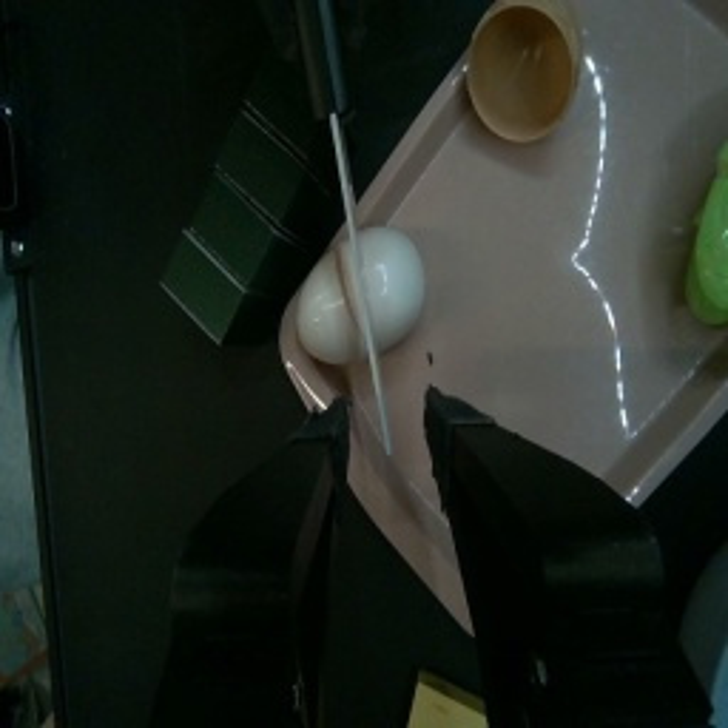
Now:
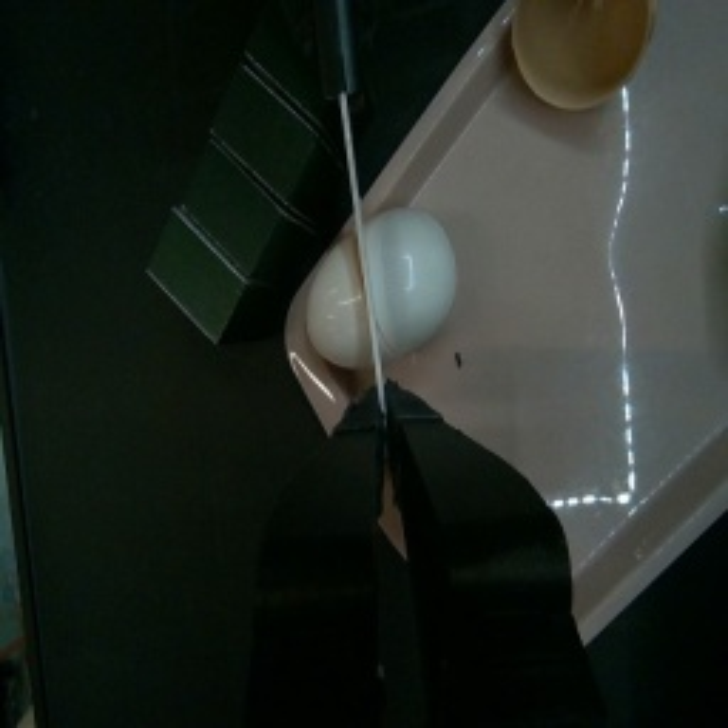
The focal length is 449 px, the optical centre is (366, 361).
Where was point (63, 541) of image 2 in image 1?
[83, 529]
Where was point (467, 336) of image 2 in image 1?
[438, 337]
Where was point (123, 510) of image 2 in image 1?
[136, 499]
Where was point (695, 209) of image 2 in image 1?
[629, 224]
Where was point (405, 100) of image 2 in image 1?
[382, 135]
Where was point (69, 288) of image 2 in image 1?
[90, 302]
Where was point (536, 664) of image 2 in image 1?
on the gripper
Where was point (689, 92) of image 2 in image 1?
[621, 126]
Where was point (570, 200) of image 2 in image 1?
[523, 218]
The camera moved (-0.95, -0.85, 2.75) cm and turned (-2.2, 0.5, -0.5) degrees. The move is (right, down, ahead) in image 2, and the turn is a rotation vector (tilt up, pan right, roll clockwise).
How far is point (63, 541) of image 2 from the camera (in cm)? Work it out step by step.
Match in image 1: (83, 529)
Lens distortion: small, but non-square pixels can throw off triangulation
Depth ≈ 23.0 cm
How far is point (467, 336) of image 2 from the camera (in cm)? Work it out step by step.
Match in image 1: (438, 337)
Lens distortion: small
Without the rotation = (438, 337) rotated by (2.2, -0.5, 0.5) degrees = (434, 320)
Shift in x = 434 - 467 = -33 px
Pixels from centre = 434 - 366 = 68 px
Depth = (focal length · move right - pixels from centre · move ahead) / shift = (449 · (-0.95) - 68 · 2.75) / (-33) = (-426.55 - 187) / (-33) = -613.55 / (-33) = 18.6 cm
